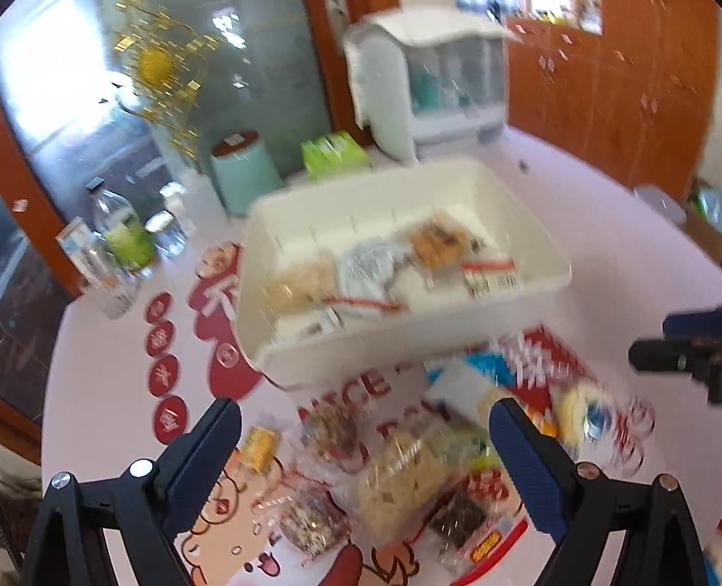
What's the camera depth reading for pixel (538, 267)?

Roughly 31.4 cm from the viewpoint.

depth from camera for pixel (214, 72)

Pixel (214, 72) sits about 45.1 cm away.

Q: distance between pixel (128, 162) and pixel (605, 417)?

It comes to 77.8 cm.

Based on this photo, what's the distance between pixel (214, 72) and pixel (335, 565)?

That's roughly 72.2 cm.

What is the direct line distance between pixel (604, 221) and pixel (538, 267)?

Roughly 26.1 cm in a straight line.

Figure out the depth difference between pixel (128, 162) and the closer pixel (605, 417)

That's about 25.8 cm.

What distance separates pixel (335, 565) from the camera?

About 19.9 cm.

